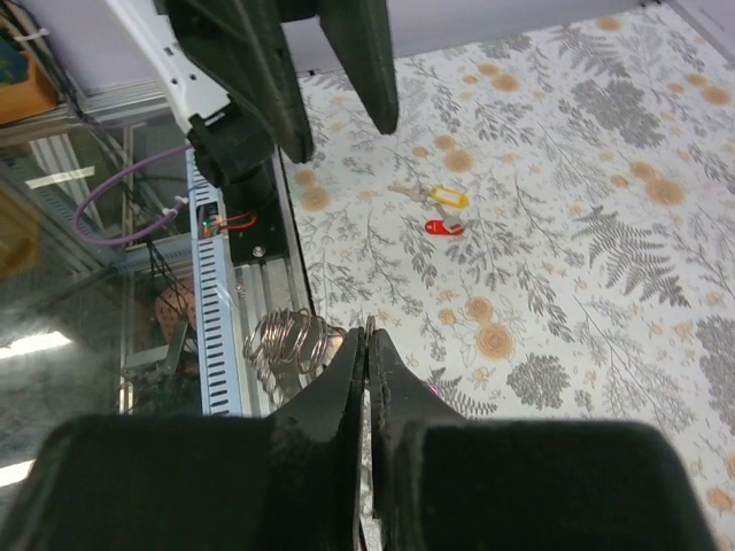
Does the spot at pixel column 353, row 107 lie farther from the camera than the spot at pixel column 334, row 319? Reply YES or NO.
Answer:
YES
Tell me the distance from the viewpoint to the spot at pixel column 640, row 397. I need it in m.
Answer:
0.446 meters
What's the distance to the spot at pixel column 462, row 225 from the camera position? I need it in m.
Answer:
0.559 meters
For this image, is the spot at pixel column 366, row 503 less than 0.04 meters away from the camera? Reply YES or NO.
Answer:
NO
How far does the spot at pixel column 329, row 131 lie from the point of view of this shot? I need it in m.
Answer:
0.653 meters
